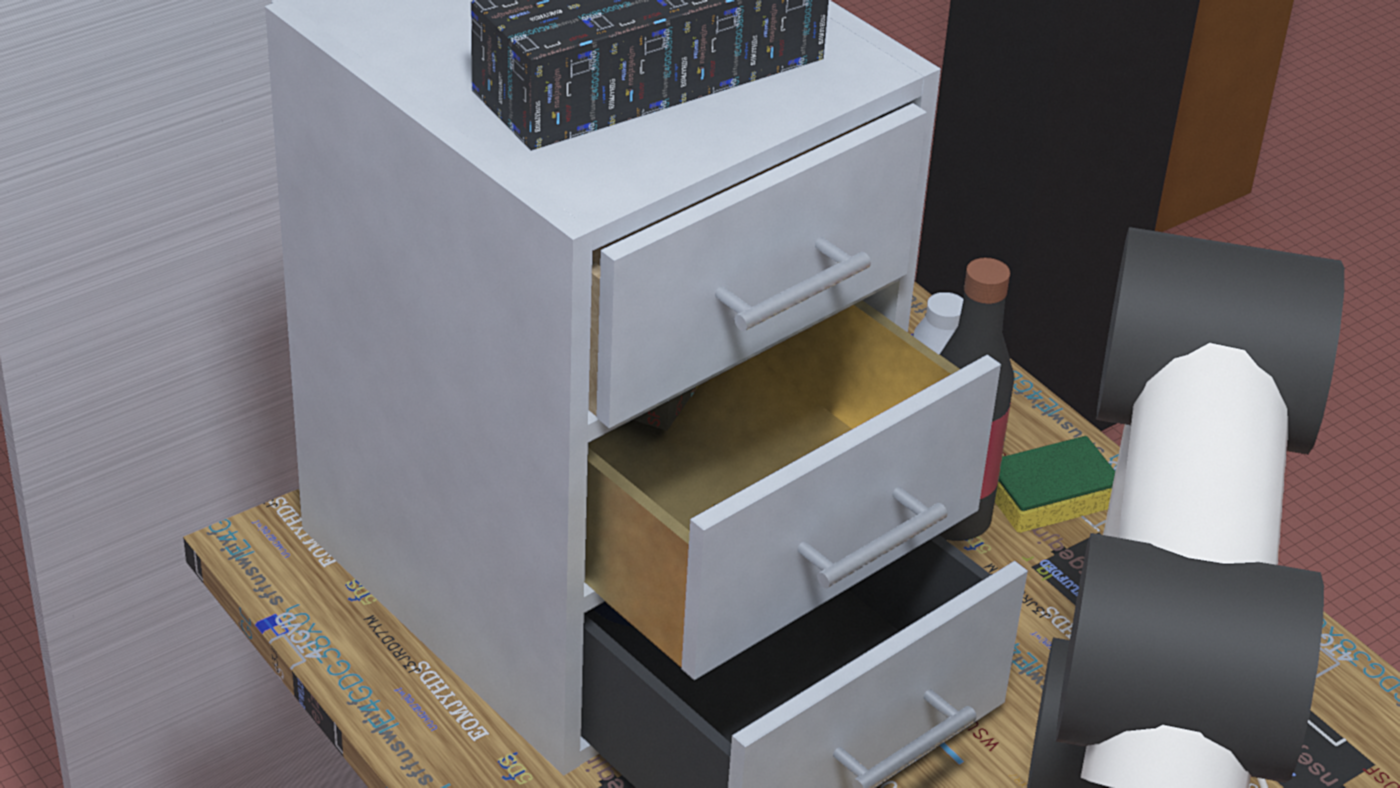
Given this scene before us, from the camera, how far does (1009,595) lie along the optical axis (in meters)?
1.714

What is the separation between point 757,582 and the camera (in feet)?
5.208

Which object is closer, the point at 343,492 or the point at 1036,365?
the point at 343,492

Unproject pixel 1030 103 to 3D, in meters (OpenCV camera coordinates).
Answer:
(0.385, -0.338, 3.020)

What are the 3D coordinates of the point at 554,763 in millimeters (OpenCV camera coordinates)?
(-98, 249, 1748)

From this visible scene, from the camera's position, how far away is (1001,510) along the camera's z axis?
196.5 centimetres

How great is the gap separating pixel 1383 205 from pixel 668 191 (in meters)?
2.638

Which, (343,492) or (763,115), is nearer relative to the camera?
(763,115)

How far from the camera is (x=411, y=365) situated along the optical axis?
167.4cm

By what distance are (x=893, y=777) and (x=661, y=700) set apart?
20.3cm

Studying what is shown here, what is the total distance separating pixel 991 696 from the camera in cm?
177.5

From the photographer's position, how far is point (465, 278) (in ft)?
5.157

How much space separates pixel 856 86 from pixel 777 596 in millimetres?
319

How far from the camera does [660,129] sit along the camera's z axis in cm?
154.6

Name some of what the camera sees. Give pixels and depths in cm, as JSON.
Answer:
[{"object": "sponge", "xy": [1054, 484], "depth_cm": 195.1}]

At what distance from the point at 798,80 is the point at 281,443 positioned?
0.916 meters

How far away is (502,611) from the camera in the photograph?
67.56 inches

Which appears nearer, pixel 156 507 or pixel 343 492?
pixel 343 492
